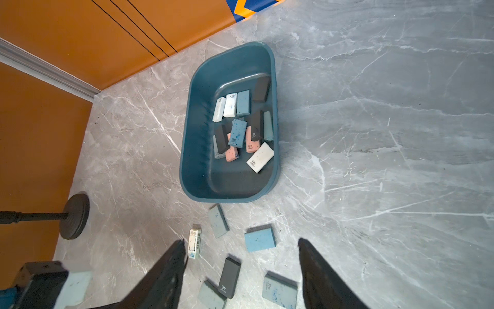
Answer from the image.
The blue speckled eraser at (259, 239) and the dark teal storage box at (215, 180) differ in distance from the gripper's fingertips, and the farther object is the dark teal storage box.
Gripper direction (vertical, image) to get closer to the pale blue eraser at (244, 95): up.
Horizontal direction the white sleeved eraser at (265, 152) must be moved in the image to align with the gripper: left.
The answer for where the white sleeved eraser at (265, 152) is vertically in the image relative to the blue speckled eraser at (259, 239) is up.
